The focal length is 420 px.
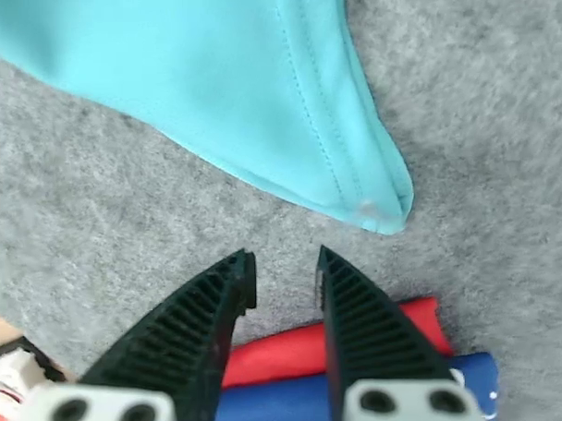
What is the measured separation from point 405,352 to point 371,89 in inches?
3.57

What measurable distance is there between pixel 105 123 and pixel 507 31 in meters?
0.146

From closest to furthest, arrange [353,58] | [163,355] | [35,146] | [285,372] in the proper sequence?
[163,355] → [353,58] → [35,146] → [285,372]

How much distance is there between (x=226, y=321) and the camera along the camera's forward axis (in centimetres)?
10.9

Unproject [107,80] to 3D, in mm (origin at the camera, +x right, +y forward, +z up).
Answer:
(-54, 130, 40)

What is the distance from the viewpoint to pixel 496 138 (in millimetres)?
149

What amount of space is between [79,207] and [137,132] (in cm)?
5.1

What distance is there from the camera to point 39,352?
0.825 ft

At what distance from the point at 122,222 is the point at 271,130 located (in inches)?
3.53

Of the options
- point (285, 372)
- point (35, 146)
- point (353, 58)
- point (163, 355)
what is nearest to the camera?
point (163, 355)

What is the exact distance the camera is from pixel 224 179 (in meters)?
0.172

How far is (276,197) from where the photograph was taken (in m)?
0.173

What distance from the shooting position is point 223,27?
4.94 inches

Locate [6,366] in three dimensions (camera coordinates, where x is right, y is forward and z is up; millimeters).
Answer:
(-166, 254, -94)

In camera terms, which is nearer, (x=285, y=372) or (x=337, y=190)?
(x=337, y=190)

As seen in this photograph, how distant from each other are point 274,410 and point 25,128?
16.3 cm

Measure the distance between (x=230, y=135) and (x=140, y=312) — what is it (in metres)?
0.118

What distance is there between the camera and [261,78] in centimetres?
13.5

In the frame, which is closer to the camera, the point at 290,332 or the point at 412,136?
the point at 412,136

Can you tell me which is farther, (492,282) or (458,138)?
(492,282)

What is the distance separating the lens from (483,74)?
0.453ft

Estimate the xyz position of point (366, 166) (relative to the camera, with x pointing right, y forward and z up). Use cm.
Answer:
(3.1, 15.1, 1.6)

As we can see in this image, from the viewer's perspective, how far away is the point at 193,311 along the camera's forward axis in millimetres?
104
